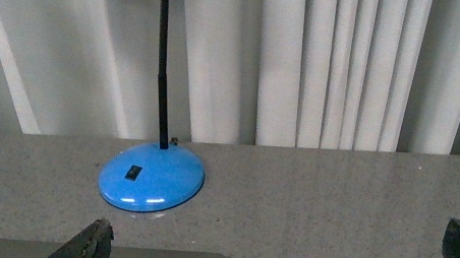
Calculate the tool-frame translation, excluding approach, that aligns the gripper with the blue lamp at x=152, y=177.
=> left 11.7 cm, down 22.6 cm
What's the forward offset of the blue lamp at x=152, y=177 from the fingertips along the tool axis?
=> 34.3 cm
